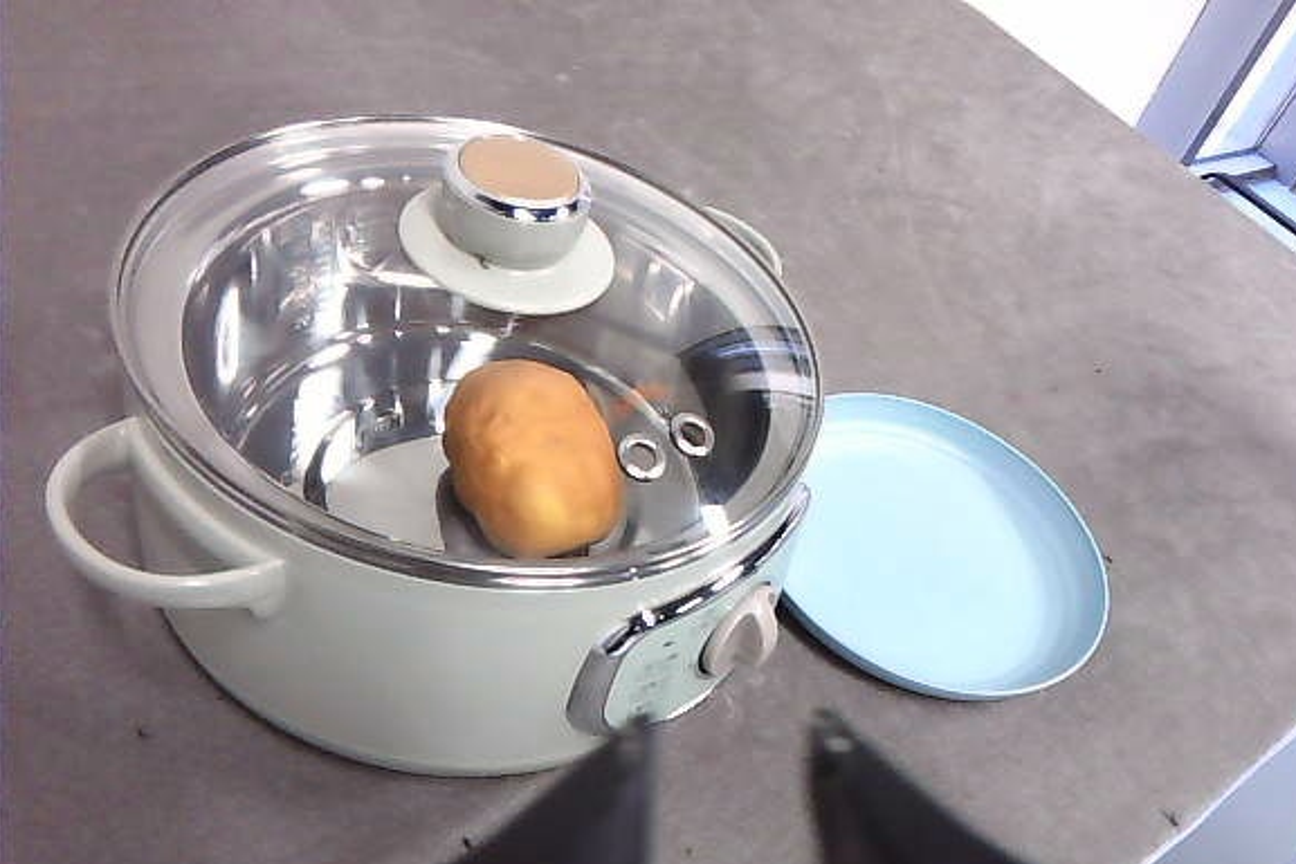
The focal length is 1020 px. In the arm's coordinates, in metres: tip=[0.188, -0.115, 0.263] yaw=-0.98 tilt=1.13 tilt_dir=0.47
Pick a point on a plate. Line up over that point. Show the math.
Plate: pixel (953, 550)
Going straight down, the gripper lands: below the image
Error right in the image ≈ 0.185 m
Error up in the image ≈ 0.296 m
Image right, in the arm's axes = (cos(yaw), sin(yaw)) = (cos(-0.98), sin(-0.98)) = (0.557, -0.830)
Image up, in the arm's axes = (-sin(yaw), cos(yaw)) = (0.830, 0.557)
Move = error right × image right + error up × image up = 0.185 × (0.557, -0.830) + 0.296 × (0.830, 0.557) = (0.349, 0.011) m
Target = tip + move = (0.188, -0.115) + (0.349, 0.011) = (0.537, -0.104) m
Distance to move = √(0.349² + 0.011²) = 0.349 m
Lined up before the move (within 0.02 m)? 0.349 ≥ 0.02, so no
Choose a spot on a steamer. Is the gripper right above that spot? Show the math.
Steamer: pixel (425, 649)
Going straight down, the gripper lands: below the image
Error right in the image ≈ -0.057 m
Error up in the image ≈ 0.115 m
Image right, in the arm's axes = (cos(yaw), sin(yaw)) = (cos(-0.98), sin(-0.98)) = (0.557, -0.830)
Image up, in the arm's axes = (-sin(yaw), cos(yaw)) = (0.830, 0.557)
Move = error right × image right + error up × image up = -0.057 × (0.557, -0.830) + 0.115 × (0.830, 0.557) = (0.064, 0.111) m
Target = tip + move = (0.188, -0.115) + (0.064, 0.111) = (0.252, -0.004) m
Distance to move = √(0.064² + 0.111²) = 0.128 m
Lined up (within 0.02 m)? 0.128 ≥ 0.02, so no
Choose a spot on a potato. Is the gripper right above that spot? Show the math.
Potato: pixel (533, 461)
Going straight down, the gripper lands: below the image
Error right in the image ≈ -0.037 m
Error up in the image ≈ 0.202 m
Image right, in the arm's axes = (cos(yaw), sin(yaw)) = (cos(-0.98), sin(-0.98)) = (0.557, -0.830)
Image up, in the arm's axes = (-sin(yaw), cos(yaw)) = (0.830, 0.557)
Move = error right × image right + error up × image up = -0.037 × (0.557, -0.830) + 0.202 × (0.830, 0.557) = (0.147, 0.143) m
Target = tip + move = (0.188, -0.115) + (0.147, 0.143) = (0.335, 0.028) m
Distance to move = √(0.147² + 0.143²) = 0.205 m
Lined up (within 0.02 m)? 0.205 ≥ 0.02, so no
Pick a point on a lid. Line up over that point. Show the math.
Lid: pixel (484, 292)
Going straight down, the gripper lands: below the image
Error right in the image ≈ -0.060 m
Error up in the image ≈ 0.208 m
Image right, in the arm's axes = (cos(yaw), sin(yaw)) = (cos(-0.98), sin(-0.98)) = (0.557, -0.830)
Image up, in the arm's axes = (-sin(yaw), cos(yaw)) = (0.830, 0.557)
Move = error right × image right + error up × image up = -0.060 × (0.557, -0.830) + 0.208 × (0.830, 0.557) = (0.139, 0.166) m
Target = tip + move = (0.188, -0.115) + (0.139, 0.166) = (0.327, 0.051) m
Distance to move = √(0.139² + 0.166²) = 0.217 m
Lined up before the move (within 0.02 m)? 0.217 ≥ 0.02, so no
